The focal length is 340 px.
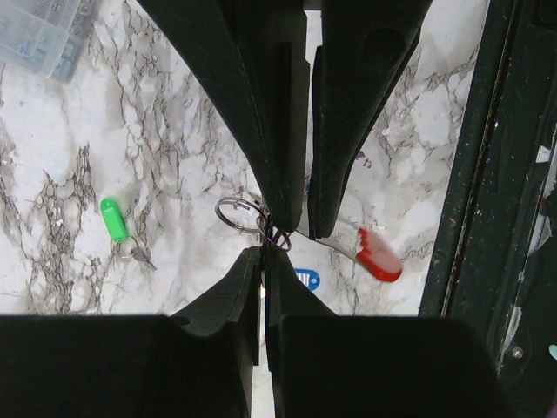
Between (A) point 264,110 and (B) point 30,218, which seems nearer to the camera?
(A) point 264,110

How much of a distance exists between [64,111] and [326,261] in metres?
0.32

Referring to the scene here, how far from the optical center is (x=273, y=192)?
0.11 metres

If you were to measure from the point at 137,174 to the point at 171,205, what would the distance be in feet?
0.16

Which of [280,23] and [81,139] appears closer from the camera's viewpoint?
[280,23]

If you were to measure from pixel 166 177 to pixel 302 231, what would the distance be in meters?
0.15

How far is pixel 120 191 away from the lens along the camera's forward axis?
1.185ft

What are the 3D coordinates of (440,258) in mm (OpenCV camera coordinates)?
(166, 47, 354)

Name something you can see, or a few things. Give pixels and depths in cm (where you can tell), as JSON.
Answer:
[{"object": "keyring", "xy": [277, 238]}, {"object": "green-tagged key", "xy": [114, 220], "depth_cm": 35.9}, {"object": "larger silver ring", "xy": [237, 212]}, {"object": "red-tagged key", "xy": [379, 256]}]

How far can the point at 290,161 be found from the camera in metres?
0.12

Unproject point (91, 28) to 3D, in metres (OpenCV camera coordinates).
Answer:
(-0.194, -0.189, 0.344)

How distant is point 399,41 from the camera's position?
0.207 ft

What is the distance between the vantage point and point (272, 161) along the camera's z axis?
0.333ft

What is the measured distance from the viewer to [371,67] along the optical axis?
0.07 meters

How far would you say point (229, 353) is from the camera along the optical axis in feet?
0.20

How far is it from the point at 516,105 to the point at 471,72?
5.6 cm

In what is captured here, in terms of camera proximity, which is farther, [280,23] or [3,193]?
[3,193]

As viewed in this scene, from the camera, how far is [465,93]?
1.095ft
